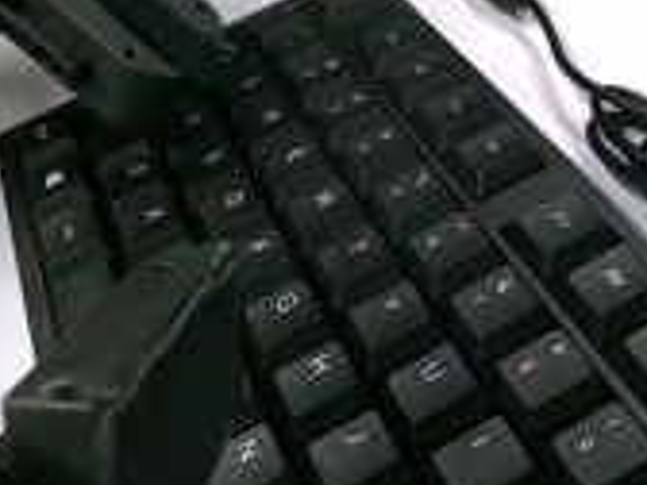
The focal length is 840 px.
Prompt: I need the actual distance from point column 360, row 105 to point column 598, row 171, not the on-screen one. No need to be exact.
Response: approx. 64mm

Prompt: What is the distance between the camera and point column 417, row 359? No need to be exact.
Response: approx. 165mm

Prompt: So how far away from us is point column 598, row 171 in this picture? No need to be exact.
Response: approx. 209mm

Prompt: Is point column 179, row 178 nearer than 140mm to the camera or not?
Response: no

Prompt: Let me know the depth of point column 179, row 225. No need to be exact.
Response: approx. 211mm

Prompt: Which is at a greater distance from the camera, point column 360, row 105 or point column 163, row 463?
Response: point column 360, row 105

